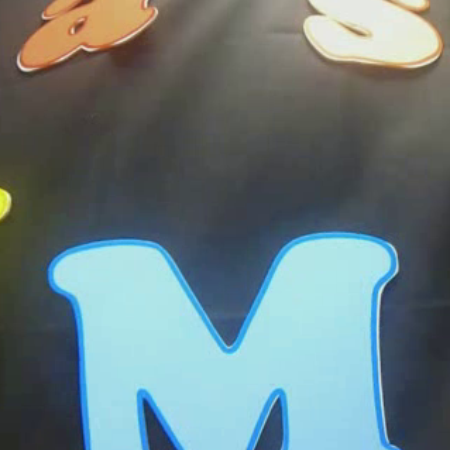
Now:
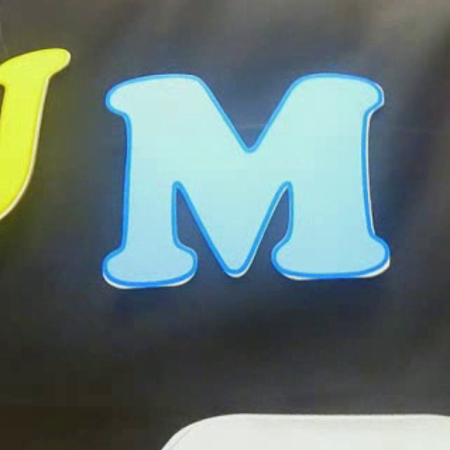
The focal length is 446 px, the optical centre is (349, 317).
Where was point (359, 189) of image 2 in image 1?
[368, 391]
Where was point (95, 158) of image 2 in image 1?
[45, 347]
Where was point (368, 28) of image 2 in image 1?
[376, 149]
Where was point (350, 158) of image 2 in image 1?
[356, 353]
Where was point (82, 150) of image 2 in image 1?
[31, 333]
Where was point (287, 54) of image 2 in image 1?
[274, 194]
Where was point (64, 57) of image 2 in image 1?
[4, 200]
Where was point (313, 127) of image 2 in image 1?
[310, 311]
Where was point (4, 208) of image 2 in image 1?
out of view
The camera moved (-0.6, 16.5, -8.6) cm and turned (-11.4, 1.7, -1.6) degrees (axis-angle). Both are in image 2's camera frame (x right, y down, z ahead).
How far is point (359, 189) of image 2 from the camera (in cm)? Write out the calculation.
Match in image 1: (368, 391)
Lens distortion: too large to triangulate
Depth by eye ≈ 52.2 cm
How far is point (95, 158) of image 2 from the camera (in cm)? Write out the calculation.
Match in image 1: (45, 347)
Lens distortion: too large to triangulate
Depth by eye ≈ 45.9 cm
